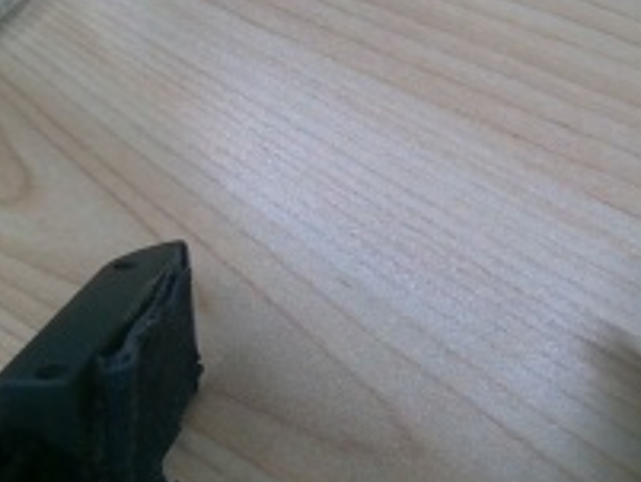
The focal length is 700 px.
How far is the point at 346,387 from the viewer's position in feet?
0.35

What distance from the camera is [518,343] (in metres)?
0.11

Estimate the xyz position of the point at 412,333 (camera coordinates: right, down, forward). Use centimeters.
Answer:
(1.5, 1.5, 11.0)

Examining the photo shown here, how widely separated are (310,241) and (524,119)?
0.156ft

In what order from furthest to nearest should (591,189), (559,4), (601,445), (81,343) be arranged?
(559,4), (591,189), (601,445), (81,343)

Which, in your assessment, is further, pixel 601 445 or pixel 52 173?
pixel 52 173

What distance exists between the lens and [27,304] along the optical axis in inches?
4.64

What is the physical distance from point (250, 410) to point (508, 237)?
0.169 feet

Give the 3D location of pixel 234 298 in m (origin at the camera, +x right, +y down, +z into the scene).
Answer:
(-0.014, 0.009, 0.116)

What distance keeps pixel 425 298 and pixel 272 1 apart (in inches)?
2.98

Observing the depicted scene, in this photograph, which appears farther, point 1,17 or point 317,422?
point 1,17

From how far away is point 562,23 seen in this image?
0.14 m

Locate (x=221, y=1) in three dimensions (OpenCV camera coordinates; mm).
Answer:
(-21, -51, 150)

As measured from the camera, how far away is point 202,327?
114 mm

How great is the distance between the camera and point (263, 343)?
0.365ft

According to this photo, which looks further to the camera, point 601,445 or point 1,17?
point 1,17

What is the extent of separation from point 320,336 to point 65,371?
0.05 m

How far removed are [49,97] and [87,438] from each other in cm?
9.5

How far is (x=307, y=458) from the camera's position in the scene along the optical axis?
10.2 cm

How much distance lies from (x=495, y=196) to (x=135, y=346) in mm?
74

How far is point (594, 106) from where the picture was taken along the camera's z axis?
0.13 m

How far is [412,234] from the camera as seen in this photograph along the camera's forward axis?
0.12 metres

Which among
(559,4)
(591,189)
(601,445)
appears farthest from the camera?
(559,4)
